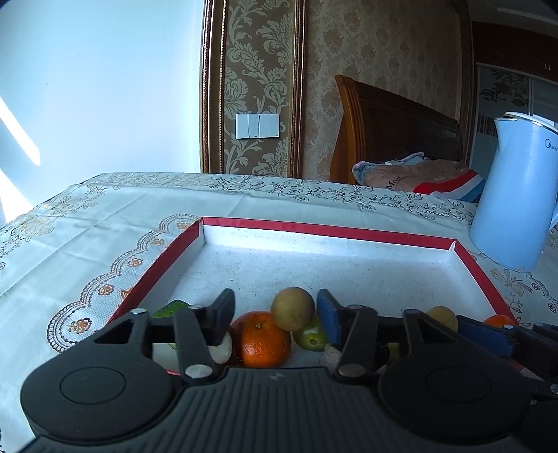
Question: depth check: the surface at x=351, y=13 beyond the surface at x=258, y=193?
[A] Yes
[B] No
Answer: A

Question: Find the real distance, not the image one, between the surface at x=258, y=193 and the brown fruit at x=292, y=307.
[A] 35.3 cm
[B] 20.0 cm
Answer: A

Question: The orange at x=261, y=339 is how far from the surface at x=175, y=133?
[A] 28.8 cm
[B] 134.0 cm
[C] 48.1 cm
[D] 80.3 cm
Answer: D

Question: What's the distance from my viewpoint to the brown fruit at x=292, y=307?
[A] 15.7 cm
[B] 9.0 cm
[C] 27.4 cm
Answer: A

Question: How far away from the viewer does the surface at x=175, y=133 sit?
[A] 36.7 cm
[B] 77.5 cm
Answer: B

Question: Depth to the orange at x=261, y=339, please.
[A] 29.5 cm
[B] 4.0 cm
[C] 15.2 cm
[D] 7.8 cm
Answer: C

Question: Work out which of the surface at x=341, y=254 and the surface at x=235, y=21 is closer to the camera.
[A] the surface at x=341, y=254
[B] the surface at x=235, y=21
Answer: A

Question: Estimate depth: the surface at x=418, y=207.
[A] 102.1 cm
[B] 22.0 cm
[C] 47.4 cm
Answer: C

